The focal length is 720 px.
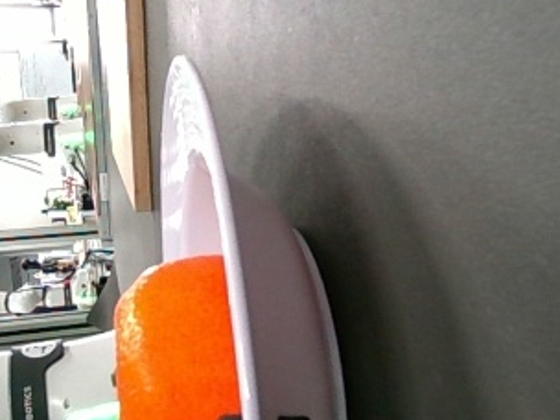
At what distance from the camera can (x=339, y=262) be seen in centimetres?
20.2

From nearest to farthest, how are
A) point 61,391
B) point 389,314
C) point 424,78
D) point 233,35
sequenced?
point 424,78 < point 389,314 < point 233,35 < point 61,391

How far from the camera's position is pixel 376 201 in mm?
174

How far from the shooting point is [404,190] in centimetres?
15.9

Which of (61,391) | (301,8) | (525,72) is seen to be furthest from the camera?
(61,391)

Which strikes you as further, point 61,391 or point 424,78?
point 61,391

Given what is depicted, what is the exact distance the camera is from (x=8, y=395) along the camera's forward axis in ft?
2.39

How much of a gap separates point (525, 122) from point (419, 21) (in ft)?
0.14

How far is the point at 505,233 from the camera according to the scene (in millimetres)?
122

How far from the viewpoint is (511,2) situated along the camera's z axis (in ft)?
0.38

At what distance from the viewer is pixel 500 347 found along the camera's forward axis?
0.411 ft

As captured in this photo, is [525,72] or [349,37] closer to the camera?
[525,72]

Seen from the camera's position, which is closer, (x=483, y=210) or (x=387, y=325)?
(x=483, y=210)

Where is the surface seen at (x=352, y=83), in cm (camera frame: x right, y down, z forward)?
(1.9, -3.2, 18.3)

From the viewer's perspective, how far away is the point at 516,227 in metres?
0.12

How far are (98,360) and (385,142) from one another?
0.66 metres

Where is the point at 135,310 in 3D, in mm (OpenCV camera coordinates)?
(-41, 29, 204)

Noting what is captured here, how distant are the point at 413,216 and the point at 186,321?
0.07 m

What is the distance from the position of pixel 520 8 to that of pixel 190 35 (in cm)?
31.0

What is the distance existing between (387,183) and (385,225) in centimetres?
1.0

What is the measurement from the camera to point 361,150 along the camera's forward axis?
0.18 meters

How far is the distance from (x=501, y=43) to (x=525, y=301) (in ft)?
0.14

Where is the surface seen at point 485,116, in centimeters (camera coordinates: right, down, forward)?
(3.6, -1.6, 12.6)
